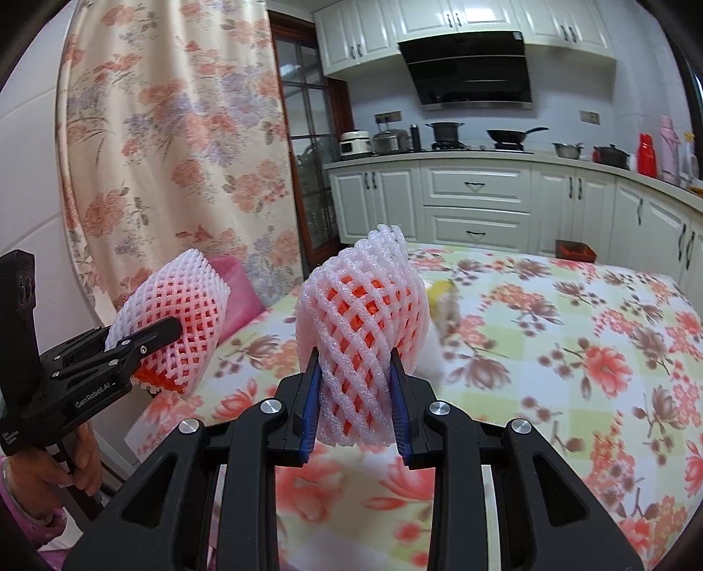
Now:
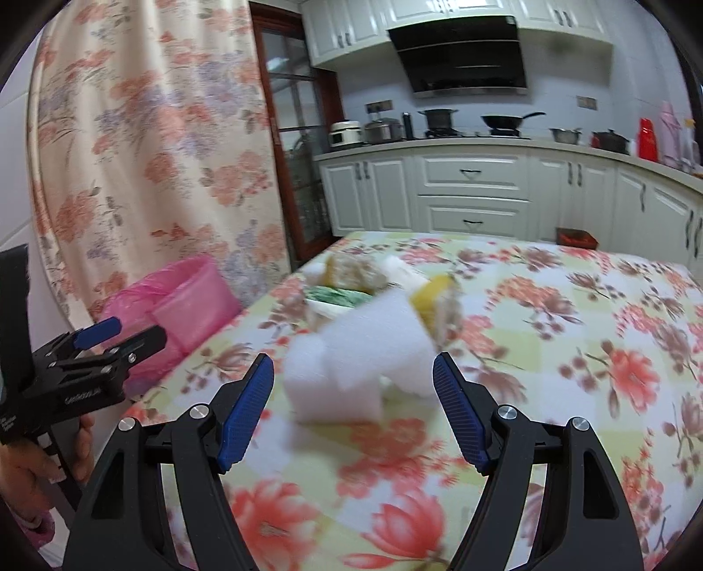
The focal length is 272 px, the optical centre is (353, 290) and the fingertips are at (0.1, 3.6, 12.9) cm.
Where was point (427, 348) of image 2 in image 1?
[430, 338]
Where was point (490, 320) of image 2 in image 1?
[483, 319]
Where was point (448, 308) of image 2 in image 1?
[448, 308]
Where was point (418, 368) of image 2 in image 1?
[421, 353]
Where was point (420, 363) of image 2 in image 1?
[424, 349]
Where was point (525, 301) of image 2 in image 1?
[514, 304]
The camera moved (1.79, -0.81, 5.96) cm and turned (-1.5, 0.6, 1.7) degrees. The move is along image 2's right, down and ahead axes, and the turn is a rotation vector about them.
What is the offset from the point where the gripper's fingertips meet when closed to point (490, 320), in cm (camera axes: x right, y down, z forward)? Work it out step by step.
Same point in image 1: (483, 319)
Lens distortion: small
Corrected for the turn = (483, 319) rotated by (1.5, -0.6, -1.7) degrees = (480, 308)
Parallax in y = 308 − 320 = -12 px
Pixels from centre = 308 − 290 = 18 px
Depth = (focal length × move down − pixels from centre × move ahead) / parallax = (272 × (-0.81) − 18 × 5.96) / (-12) = (-220.32 − 107.28) / (-12) = -327.6 / (-12) = 27.3 cm
Right of the camera ≈ 15.3 cm
Down from the camera ≈ 3.4 cm
From the fingertips = (right, down, depth) − fingertips = (15.3, 3.4, 27.3) − (0.1, 3.6, 12.9) = (15.2, -0.2, 14.4) cm
Would closing now pinch that exact spot? no
